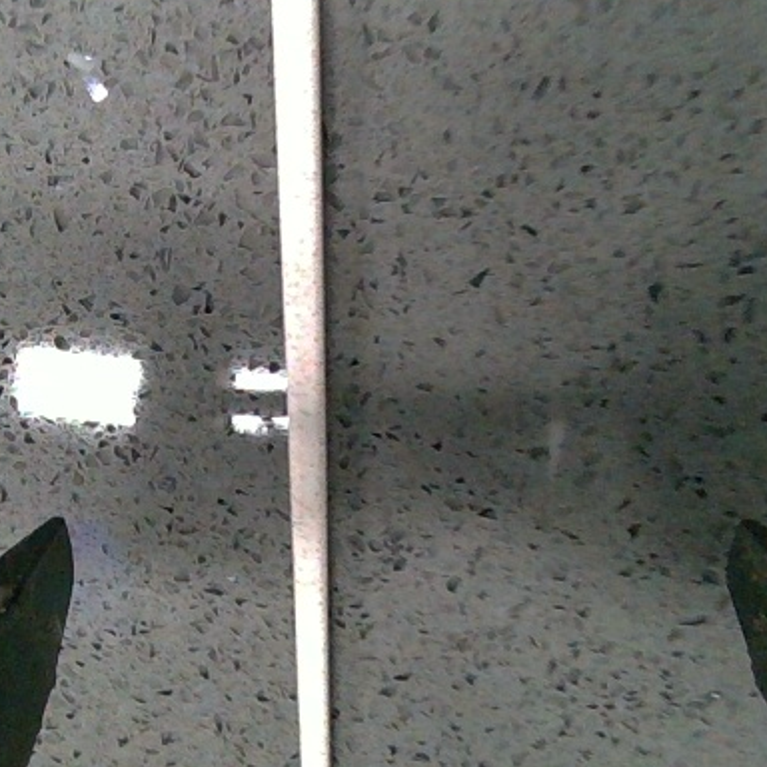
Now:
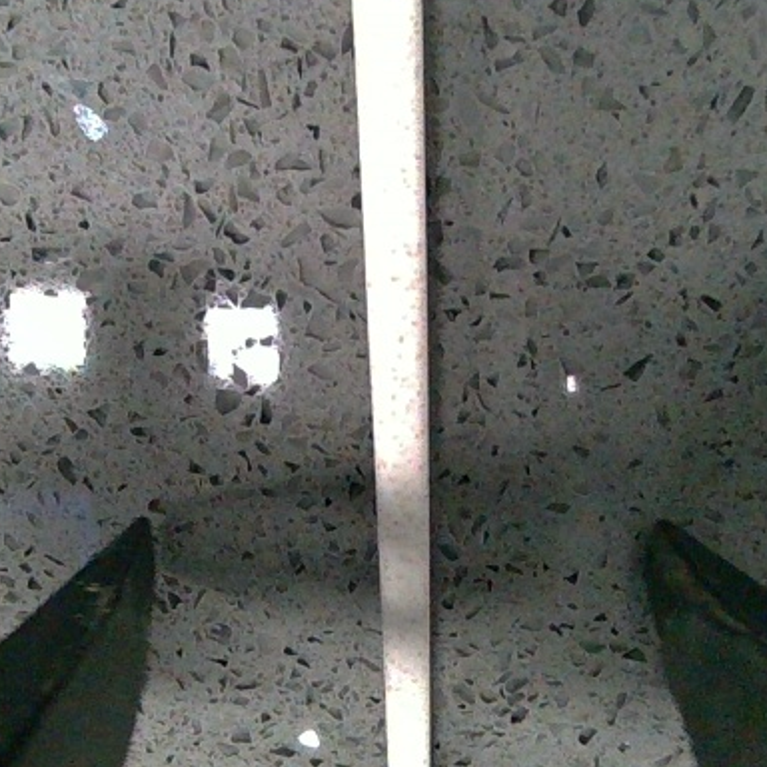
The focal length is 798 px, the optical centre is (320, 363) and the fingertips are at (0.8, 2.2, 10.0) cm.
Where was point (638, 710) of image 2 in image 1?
[492, 561]
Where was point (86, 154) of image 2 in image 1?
[90, 110]
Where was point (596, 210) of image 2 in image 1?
[444, 160]
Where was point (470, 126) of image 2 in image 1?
[356, 98]
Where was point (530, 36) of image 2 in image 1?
[395, 38]
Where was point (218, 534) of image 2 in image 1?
[171, 400]
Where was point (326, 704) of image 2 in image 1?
[249, 548]
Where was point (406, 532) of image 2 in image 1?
[306, 399]
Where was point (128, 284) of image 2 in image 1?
[114, 204]
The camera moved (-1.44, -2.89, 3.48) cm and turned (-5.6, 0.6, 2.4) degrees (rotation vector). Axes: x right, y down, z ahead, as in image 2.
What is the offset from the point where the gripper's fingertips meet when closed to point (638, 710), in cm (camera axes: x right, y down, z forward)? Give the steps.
Match in image 1: (492, 561)
Lens distortion: small
Corrected for the turn = (492, 561) rotated by (5.6, -0.6, -2.4) degrees = (487, 473)
Shift in y = 473 - 710 = -237 px
Pixels from centre = 473 - 363 = 110 px
Depth = (focal length * move down - pixels from centre * move ahead) / shift = (798 * (-2.89) - 110 * 3.48) / (-237) = (-2306.22 - 382.8) / (-237) = -2689.02 / (-237) = 11.3 cm
Right of the camera = (x - centre x) * depth / focal length = (638 - 320) * 11.3 / 798 = 4.5 cm
Down from the camera = (y - centre y) * depth / focal length = (710 - 363) * 11.3 / 798 = 4.9 cm
From the fingertips = (right, down, depth) - fingertips = (4.5, 4.9, 11.3) - (0.8, 2.2, 10.0) = (3.7, 2.7, 1.3) cm
Is that point where the fingertips would close? no
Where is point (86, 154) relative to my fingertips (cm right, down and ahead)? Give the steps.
Match in image 1: (90, 110)
Lens distortion: small
Corrected for the turn = (90, 110) rotated by (5.6, -0.6, -2.4) degrees = (60, 31)
Shift in y = 31 - 154 = -123 px
Pixels from centre = 31 - 363 = -332 px
Depth = (focal length * move down - pixels from centre * move ahead) / shift = (798 * (-2.89) - (-332) * 3.48) / (-123) = (-2306.22 - (-1155.36)) / (-123) = -1150.86 / (-123) = 9.4 cm
Right of the camera = (x - centre x) * depth / focal length = (86 - 320) * 9.4 / 798 = -2.8 cm
Down from the camera = (y - centre y) * depth / focal length = (154 - 363) * 9.4 / 798 = -2.5 cm
From the fingertips = (right, down, depth) - fingertips = (-2.8, -2.5, 9.4) - (0.8, 2.2, 10.0) = (-3.6, -4.7, -0.6) cm
Is that point where the fingertips would close? no
